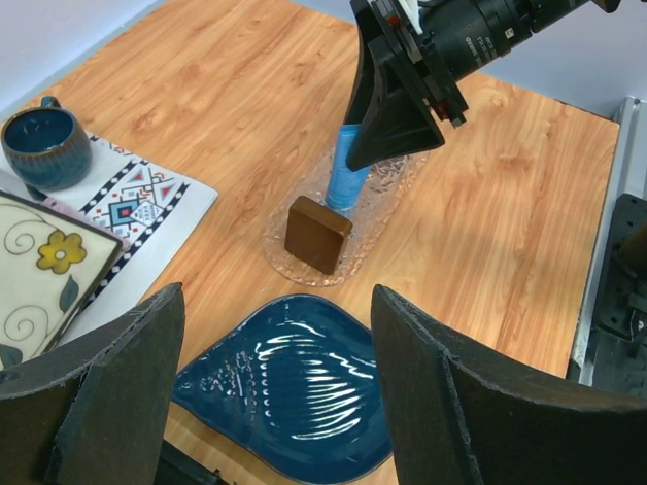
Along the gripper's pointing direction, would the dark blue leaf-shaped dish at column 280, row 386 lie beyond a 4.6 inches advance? No
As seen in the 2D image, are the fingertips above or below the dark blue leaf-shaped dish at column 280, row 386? Above
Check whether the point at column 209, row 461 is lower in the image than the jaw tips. Yes
